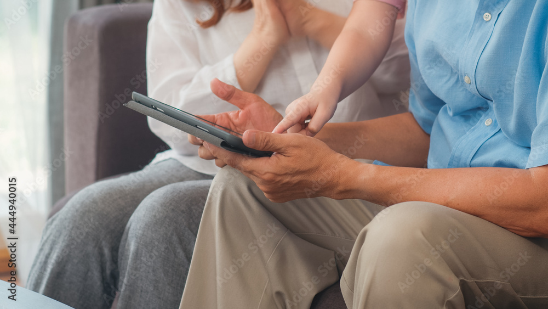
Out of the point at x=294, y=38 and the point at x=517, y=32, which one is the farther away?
The point at x=294, y=38
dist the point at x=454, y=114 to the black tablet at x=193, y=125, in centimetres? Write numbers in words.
Forty-one centimetres
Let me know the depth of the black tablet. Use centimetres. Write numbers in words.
Ninety centimetres
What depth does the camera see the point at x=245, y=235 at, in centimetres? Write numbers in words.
Ninety-seven centimetres
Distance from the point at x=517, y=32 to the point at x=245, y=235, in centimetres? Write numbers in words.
Forty-six centimetres
